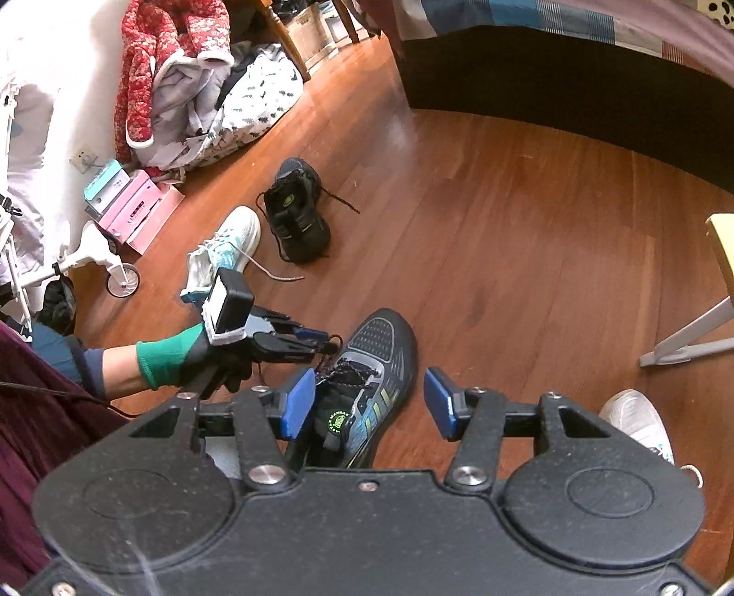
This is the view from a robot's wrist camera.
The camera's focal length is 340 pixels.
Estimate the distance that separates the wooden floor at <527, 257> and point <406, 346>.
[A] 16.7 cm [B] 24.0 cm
[B] 24.0 cm
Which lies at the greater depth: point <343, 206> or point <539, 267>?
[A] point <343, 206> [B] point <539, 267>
[A] point <343, 206>
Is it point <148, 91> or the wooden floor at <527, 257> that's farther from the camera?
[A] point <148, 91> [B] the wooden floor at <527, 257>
[A] point <148, 91>
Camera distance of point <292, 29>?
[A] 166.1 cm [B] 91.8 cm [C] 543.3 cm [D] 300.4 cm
[B] 91.8 cm
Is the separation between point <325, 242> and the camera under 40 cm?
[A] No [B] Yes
[A] No
